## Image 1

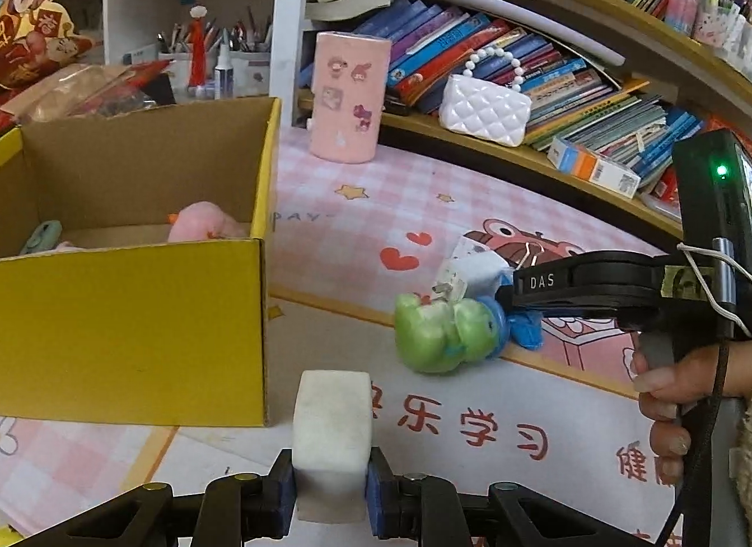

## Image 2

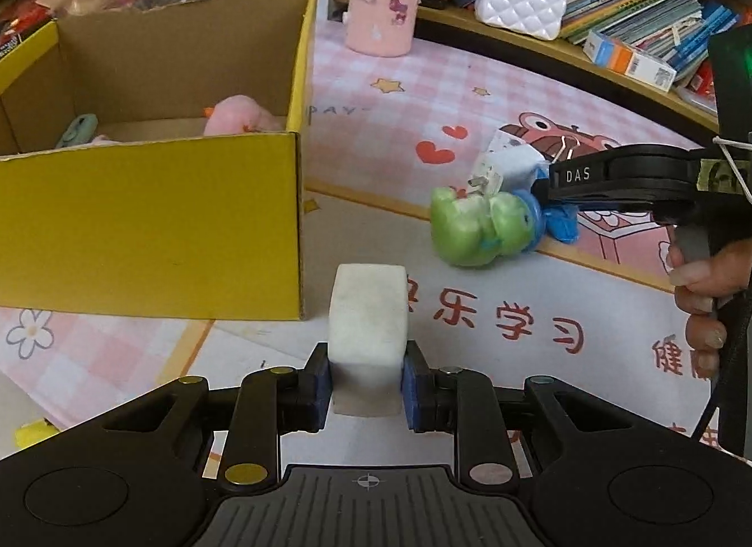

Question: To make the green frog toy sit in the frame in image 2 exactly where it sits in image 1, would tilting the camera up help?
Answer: Yes

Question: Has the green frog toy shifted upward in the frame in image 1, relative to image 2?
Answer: No

